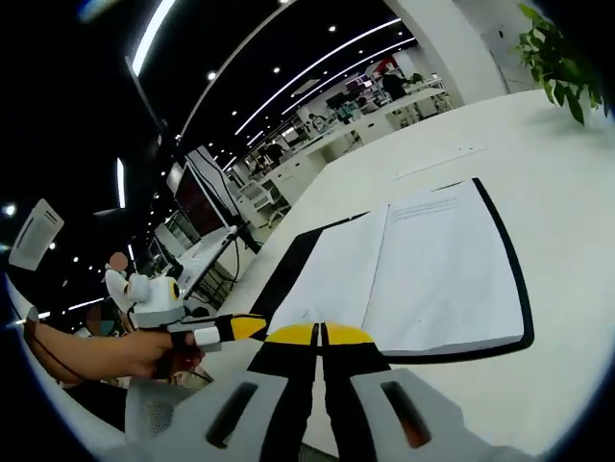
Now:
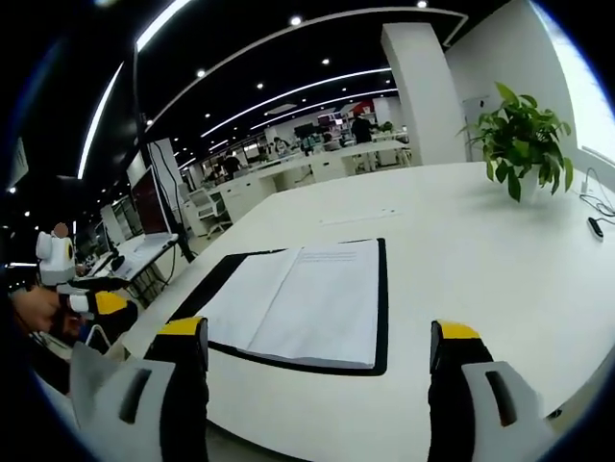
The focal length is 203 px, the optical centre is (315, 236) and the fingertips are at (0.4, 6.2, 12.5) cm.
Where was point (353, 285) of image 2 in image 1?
[468, 235]
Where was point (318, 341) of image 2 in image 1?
[455, 318]
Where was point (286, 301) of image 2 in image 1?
[394, 272]
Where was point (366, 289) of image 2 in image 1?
[486, 237]
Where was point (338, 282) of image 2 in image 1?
[451, 235]
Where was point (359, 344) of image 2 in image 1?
[506, 310]
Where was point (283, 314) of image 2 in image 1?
[394, 290]
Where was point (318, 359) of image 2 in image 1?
[461, 344]
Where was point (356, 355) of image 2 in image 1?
[505, 328]
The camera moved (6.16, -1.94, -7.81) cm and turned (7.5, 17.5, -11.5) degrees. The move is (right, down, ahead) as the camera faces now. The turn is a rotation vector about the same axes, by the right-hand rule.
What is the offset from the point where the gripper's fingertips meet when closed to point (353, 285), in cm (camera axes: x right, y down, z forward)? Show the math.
In image 1: (468, 235)
Lens distortion: too large to triangulate
Depth by eye ≈ 33.5 cm
Right of the camera ≈ 6.5 cm
Down from the camera ≈ 8.3 cm
Offset = (right, down, depth) - fingertips = (6.5, 8.3, 33.5) - (0.4, 6.2, 12.5) = (6.1, 2.1, 21.0) cm
Between the fingers? no
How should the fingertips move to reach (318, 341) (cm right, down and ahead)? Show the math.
In image 1: (455, 318)
Lens distortion: too large to triangulate
Depth by eye ≈ 24.9 cm
Right of the camera ≈ 0.5 cm
Down from the camera ≈ 14.1 cm
Offset = (right, down, depth) - fingertips = (0.5, 14.1, 24.9) - (0.4, 6.2, 12.5) = (0.1, 7.9, 12.4) cm
Between the fingers? no
